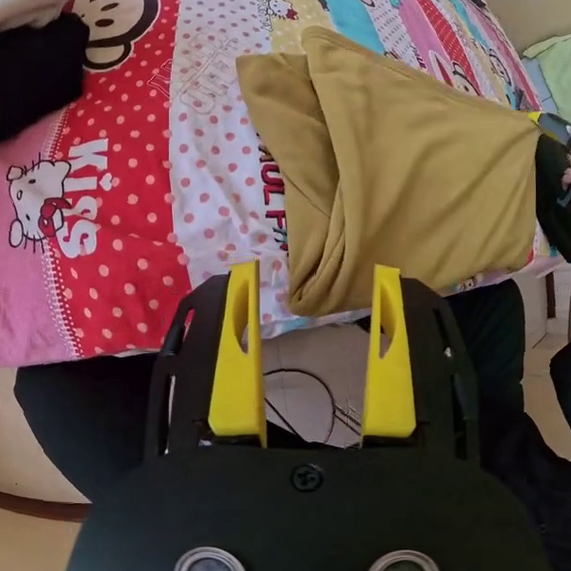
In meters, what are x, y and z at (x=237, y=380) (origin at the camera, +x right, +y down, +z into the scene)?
(-0.014, 0.028, 0.075)

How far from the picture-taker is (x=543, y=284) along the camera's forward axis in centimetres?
175.4

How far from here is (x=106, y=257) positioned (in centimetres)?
16.4

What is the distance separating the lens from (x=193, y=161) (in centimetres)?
20.3

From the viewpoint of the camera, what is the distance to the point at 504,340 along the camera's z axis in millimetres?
422

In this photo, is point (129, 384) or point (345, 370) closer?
point (129, 384)

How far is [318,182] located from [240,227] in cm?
8.1

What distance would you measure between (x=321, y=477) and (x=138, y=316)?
0.178m

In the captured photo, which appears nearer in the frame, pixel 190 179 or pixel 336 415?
pixel 190 179

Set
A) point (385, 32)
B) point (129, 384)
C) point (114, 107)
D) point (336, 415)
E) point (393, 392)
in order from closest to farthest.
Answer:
point (393, 392)
point (114, 107)
point (129, 384)
point (385, 32)
point (336, 415)

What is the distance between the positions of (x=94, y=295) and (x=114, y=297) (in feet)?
0.051

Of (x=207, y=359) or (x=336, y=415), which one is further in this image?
(x=336, y=415)

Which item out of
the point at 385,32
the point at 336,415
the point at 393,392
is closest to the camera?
the point at 393,392

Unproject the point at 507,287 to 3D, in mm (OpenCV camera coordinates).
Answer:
(492, 11, 466)

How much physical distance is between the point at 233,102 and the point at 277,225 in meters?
0.133

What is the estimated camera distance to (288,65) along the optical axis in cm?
22.6

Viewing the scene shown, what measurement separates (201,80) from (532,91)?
4.596 ft

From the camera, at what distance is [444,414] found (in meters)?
0.060

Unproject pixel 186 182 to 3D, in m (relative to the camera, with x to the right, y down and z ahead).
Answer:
(-0.083, -0.082, 0.202)

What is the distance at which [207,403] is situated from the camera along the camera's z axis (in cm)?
7.0

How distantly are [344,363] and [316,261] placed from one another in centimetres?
83.3

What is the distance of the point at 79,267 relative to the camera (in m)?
0.161

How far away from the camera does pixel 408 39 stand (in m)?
0.360
